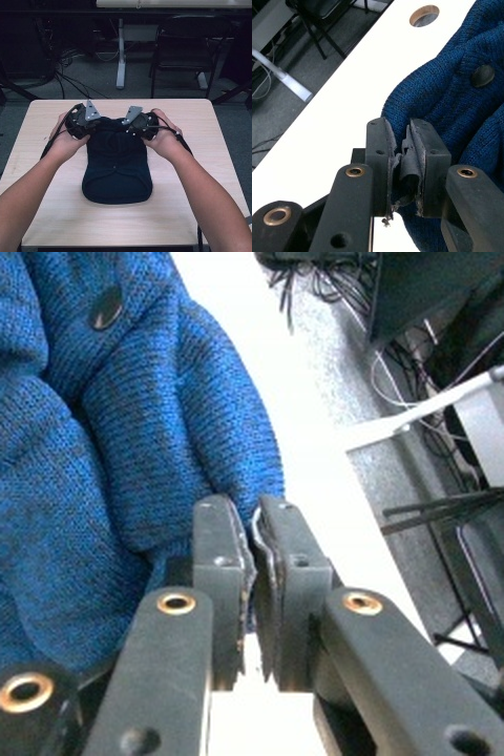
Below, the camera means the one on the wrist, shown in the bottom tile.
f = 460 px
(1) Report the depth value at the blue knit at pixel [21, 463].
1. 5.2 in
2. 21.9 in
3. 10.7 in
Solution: 1
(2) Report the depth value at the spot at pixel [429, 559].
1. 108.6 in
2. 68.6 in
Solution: 2
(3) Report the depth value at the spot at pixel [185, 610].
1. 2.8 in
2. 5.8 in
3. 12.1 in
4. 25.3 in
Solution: 1
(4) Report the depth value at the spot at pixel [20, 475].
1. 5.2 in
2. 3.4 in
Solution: 1
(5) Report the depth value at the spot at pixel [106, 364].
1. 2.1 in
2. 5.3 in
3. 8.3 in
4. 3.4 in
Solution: 2
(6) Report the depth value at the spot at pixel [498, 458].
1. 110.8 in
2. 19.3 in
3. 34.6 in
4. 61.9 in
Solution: 4
